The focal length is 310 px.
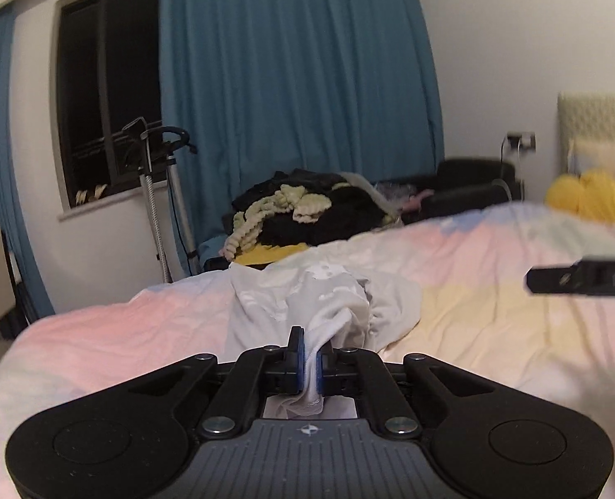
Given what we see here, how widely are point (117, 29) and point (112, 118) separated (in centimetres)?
59.0

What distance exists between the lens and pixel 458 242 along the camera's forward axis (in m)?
0.604

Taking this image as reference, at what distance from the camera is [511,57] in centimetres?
111.7

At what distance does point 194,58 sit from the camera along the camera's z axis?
1283 millimetres

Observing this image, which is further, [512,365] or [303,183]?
[303,183]

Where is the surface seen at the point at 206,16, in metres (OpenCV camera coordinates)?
(-0.538, -1.257, 1.250)

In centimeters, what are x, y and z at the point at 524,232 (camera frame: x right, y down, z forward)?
(51.2, -4.4, 60.2)

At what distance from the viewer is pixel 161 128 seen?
3.640 feet

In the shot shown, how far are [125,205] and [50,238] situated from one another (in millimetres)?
533

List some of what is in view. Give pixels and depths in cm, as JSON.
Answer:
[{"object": "bed", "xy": [479, 315], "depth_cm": 37.4}]

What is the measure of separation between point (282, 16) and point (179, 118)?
0.815 metres

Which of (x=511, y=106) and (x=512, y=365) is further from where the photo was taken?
(x=511, y=106)

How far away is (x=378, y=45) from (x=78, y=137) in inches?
73.96

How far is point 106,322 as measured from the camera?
1.499ft

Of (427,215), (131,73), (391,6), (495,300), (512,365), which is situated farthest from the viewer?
(391,6)

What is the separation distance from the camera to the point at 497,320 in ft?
1.145

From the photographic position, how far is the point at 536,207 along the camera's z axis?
769mm

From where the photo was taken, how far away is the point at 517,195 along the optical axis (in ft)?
4.201
